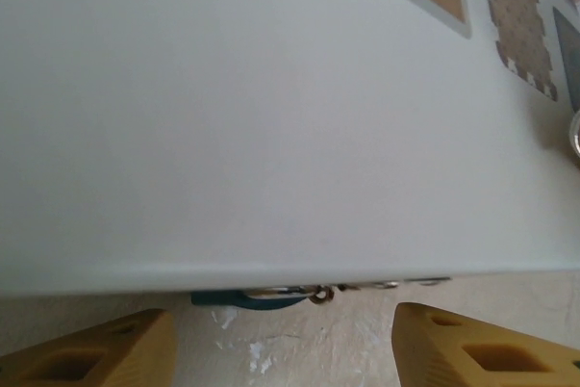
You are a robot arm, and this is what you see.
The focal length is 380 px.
Question: How far must I translate sideways so my jaws align with the brass-coloured curve at [579, 141]?
Answer: 67 millimeters to the right

Question: Tell me whether the brass-coloured curve at [579, 141] is above or below the gripper axis in the wrist view, and how far.
Answer: 44 millimeters up

Question: What distance along the pointing axis separates the jaws from the brass-coloured curve at [579, 141]?
Answer: approx. 11 millimeters

